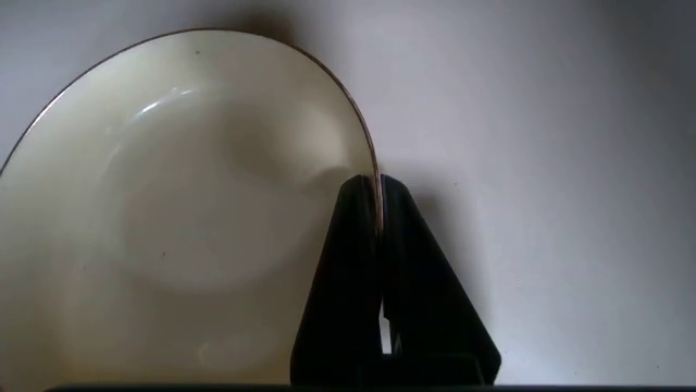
How far apart, point to point, are the point at <282, 278> and the point at <120, 337>?
Options: 7.9cm | 14.3cm
7.9cm
depth of the point at <120, 337>
Options: 16.2cm | 27.8cm
16.2cm
What's the camera depth reading for the point at <185, 182>?
Options: 18.0cm | 10.0cm
18.0cm
how far away is the point at <196, 292> from the point at <138, 65>
Options: 11.1cm | 3.0cm | 5.8cm | 1.6cm
11.1cm
What's the distance from my viewpoint to the point at <282, 278>?
Options: 33.8cm | 16.1cm
16.1cm
what depth is the point at <230, 296> at
Options: 16.3cm | 11.1cm
16.3cm
The point at <138, 65> — depth?
Options: 16.9cm | 36.5cm
16.9cm
Guess how far the point at <181, 320> is from the lens.
Options: 16.3cm | 35.3cm
16.3cm
